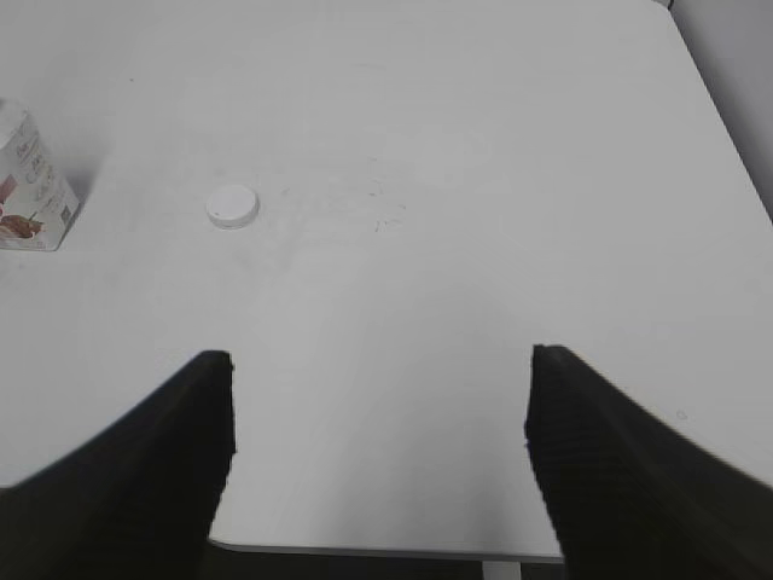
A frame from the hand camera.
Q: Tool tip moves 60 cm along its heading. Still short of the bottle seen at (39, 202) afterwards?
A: No
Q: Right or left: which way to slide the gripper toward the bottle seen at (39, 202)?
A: Left
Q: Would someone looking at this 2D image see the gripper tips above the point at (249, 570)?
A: Yes
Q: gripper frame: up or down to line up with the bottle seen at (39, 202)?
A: Down
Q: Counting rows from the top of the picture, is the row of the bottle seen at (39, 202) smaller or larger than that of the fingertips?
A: Smaller
